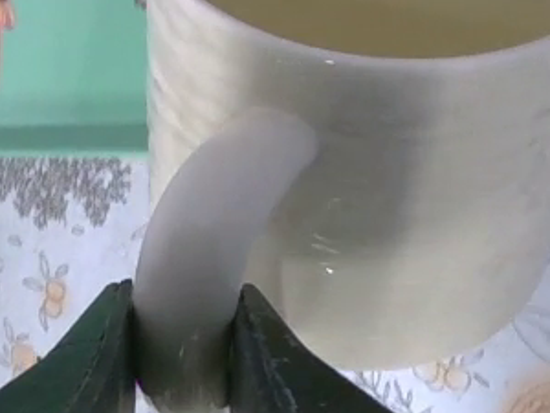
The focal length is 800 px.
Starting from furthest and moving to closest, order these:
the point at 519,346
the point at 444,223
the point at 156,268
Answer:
the point at 519,346
the point at 444,223
the point at 156,268

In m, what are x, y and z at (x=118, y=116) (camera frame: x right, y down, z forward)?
(-0.060, -0.034, 0.295)

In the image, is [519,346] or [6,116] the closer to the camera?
[519,346]

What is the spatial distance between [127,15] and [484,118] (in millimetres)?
187

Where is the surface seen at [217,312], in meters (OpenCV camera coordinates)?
(-0.010, 0.017, 0.126)

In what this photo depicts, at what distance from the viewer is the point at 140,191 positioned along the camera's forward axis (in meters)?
0.300

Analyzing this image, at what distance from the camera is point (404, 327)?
16.4 centimetres

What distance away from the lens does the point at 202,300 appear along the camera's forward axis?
123 millimetres

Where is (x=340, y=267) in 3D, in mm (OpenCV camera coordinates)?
(12, 11, 151)

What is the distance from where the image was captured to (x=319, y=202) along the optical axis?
139mm

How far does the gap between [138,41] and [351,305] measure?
16.5cm

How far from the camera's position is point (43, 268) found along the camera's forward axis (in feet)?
1.056

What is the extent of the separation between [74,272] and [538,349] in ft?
0.573

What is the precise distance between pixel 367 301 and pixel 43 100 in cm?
19.4

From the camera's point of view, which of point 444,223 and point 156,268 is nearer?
point 156,268

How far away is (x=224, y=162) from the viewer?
12.2 centimetres

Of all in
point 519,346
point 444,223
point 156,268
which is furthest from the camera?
point 519,346

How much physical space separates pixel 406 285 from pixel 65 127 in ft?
0.619

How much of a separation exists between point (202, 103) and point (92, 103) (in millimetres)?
173

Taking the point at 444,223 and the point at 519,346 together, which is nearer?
the point at 444,223

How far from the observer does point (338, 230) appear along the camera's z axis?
144 millimetres

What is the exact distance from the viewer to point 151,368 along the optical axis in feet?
0.428

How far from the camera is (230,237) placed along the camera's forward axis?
0.121m
